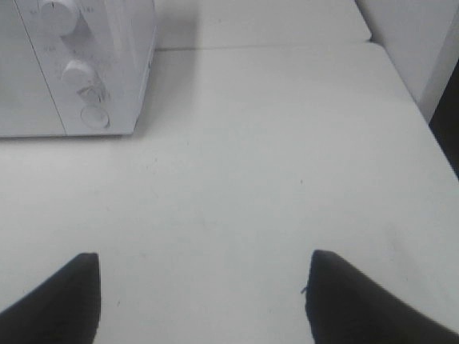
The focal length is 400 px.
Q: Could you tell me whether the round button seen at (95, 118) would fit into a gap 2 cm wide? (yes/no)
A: no
